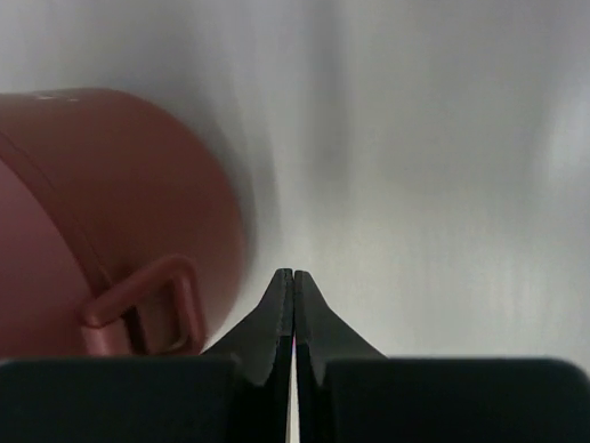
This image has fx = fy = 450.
Can you tell me whether point <588, 222> or point <180, 7> is closer to the camera?
Answer: point <588, 222>
closer one? point <381, 224> / point <394, 421>
Answer: point <394, 421>
Depth estimate for point <544, 209>, please. [millimeters] A rough figure will do.
Answer: 160 millimetres
Say how far point <366, 40> is from point <588, 222>. [millimeters] A rough figure will do.
Answer: 103 millimetres
When you look at this picture and think about how far things are from the camera, which would you say is nearer, point <366, 40> or point <135, 289>?
Answer: point <135, 289>
